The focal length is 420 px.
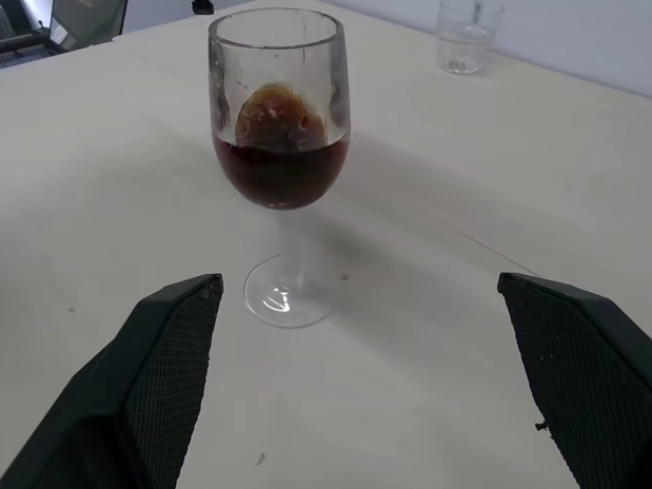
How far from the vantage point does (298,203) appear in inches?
8.43

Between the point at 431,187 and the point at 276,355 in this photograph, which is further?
the point at 431,187

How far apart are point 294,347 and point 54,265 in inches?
8.14

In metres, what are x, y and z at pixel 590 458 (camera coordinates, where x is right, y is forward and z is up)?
(0.045, 0.070, -0.037)

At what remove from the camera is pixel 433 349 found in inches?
10.60

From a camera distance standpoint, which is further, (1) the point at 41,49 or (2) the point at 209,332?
(1) the point at 41,49

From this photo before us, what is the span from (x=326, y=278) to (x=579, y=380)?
0.791 feet

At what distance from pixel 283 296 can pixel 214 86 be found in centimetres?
15.7

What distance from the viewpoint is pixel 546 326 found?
0.084 m

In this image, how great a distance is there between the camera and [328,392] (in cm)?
24.7

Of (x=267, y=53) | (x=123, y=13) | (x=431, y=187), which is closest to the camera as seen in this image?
(x=267, y=53)

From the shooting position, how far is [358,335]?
0.276 m

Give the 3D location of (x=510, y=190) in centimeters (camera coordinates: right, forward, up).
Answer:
(17.4, 39.2, 5.1)

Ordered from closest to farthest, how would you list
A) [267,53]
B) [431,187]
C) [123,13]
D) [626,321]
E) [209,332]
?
[626,321] < [209,332] < [267,53] < [431,187] < [123,13]

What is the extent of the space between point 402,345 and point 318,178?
5.13 inches

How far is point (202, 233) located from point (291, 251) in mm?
78

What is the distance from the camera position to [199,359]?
0.086 metres

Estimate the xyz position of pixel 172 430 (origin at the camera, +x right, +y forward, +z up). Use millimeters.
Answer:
(-27, 70, -32)

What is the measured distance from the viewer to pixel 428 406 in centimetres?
24.1

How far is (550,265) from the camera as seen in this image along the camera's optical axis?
1.068ft

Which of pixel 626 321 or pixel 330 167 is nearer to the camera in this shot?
pixel 626 321

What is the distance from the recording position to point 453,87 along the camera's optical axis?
54.3 cm
